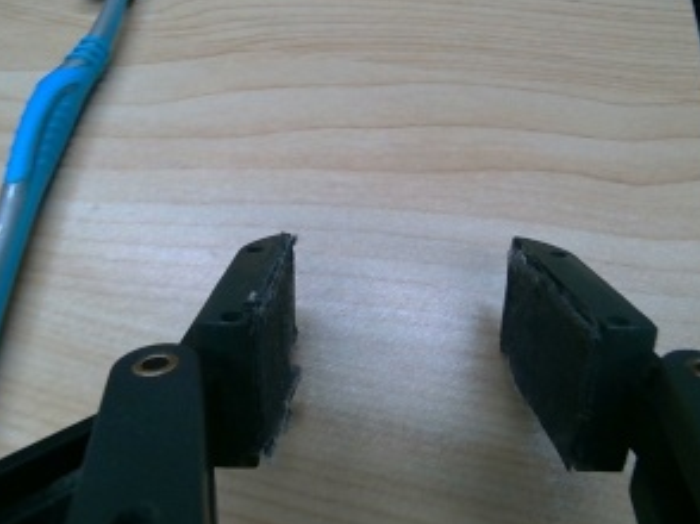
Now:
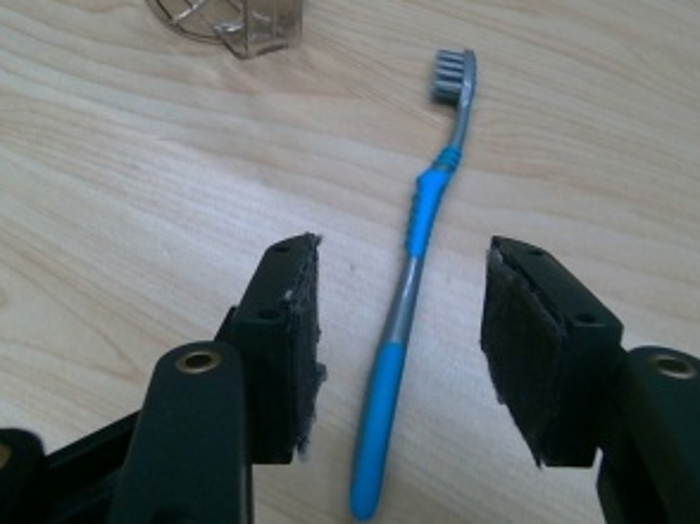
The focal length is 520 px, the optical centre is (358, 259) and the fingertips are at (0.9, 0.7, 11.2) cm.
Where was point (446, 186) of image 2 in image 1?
[87, 88]
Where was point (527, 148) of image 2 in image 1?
[218, 23]
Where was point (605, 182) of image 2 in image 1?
[327, 35]
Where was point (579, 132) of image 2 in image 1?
out of view
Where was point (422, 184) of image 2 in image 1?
[40, 88]
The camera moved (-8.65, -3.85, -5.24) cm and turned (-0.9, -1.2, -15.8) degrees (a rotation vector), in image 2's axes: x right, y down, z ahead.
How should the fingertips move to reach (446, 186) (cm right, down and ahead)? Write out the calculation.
Match in image 1: (87, 88)
Lens distortion: small
Without the rotation = (87, 88) rotated by (0.9, 1.2, 15.8) degrees = (156, 15)
Parallax in x = 156 − 446 = -290 px
Pixels from centre = 156 − 358 = -202 px
Depth = (focal length × move right − pixels from centre × move ahead) / parallax = (520 × (-8.65) − (-202) × (-5.24)) / (-290) = (-4498 − 1058.48) / (-290) = -5556.48 / (-290) = 19.2 cm
Right of the camera = (x − centre x) × depth / focal length = (446 − 358) × 19.2 / 520 = 3.2 cm
Down from the camera = (y − centre y) × depth / focal length = (186 − 259) × 19.2 / 520 = -2.7 cm
Offset = (right, down, depth) − fingertips = (3.2, -2.7, 19.2) − (0.9, 0.7, 11.2) = (2.3, -3.4, 8.0) cm
Between the fingers? no
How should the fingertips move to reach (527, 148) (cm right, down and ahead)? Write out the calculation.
Match in image 1: (218, 23)
Lens distortion: small
Without the rotation = (218, 23) rotated by (0.9, 1.2, 15.8) degrees = (299, -14)
Parallax in x = 299 − 527 = -228 px
Pixels from centre = 299 − 358 = -59 px
Depth = (focal length × move right − pixels from centre × move ahead) / parallax = (520 × (-8.65) − (-59) × (-5.24)) / (-228) = (-4498 − 309.16) / (-228) = -4807.16 / (-228) = 21.1 cm
Right of the camera = (x − centre x) × depth / focal length = (527 − 358) × 21.1 / 520 = 6.9 cm
Down from the camera = (y − centre y) × depth / focal length = (148 − 259) × 21.1 / 520 = -4.5 cm
Offset = (right, down, depth) − fingertips = (6.9, -4.5, 21.1) − (0.9, 0.7, 11.2) = (6.0, -5.2, 9.9) cm
Between the fingers? no
